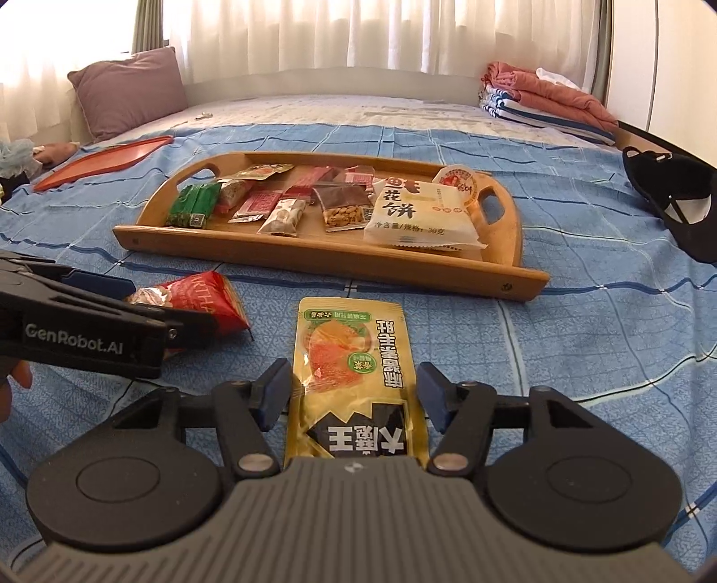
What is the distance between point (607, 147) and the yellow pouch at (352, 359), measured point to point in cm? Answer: Approximately 143.1 cm
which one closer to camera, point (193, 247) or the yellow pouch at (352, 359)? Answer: The yellow pouch at (352, 359)
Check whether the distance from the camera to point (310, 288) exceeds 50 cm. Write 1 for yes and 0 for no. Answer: 0
